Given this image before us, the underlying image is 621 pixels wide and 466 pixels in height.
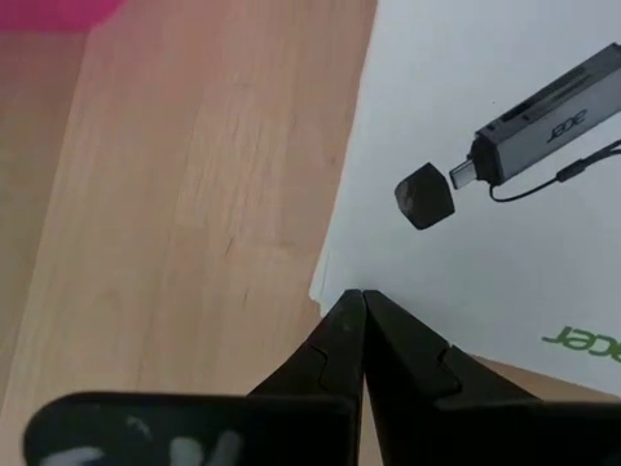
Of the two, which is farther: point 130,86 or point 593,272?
point 130,86

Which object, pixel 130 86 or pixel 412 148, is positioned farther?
pixel 130 86

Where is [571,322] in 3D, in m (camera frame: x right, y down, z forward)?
(0.061, 0.021, 0.097)

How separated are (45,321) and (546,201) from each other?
0.151 metres

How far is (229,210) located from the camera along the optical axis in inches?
5.03

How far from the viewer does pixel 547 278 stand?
0.097 meters

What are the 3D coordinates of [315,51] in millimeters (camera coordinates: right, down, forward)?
(1, -55, 126)

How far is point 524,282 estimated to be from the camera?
3.89 inches

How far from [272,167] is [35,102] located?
87 millimetres

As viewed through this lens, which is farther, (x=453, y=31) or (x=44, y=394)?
(x=44, y=394)

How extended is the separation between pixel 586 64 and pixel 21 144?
168 mm

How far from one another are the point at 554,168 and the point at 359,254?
5.0cm

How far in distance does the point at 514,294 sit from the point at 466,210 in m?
0.023

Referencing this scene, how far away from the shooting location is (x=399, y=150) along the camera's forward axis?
0.357 feet

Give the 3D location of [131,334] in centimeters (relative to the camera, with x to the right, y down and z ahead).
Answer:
(-5.6, 3.2, 13.1)

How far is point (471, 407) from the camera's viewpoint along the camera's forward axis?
0.045 meters

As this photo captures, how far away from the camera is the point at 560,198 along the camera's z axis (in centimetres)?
9.6

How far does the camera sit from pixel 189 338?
127 mm

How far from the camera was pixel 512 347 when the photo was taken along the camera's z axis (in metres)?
0.101

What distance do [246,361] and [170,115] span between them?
8.0cm

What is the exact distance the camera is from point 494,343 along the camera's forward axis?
4.00 inches
